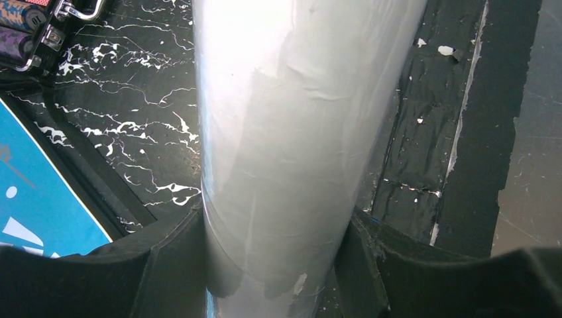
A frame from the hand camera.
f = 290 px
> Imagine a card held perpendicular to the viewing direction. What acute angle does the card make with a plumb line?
76 deg
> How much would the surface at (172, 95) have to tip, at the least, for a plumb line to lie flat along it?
90 deg
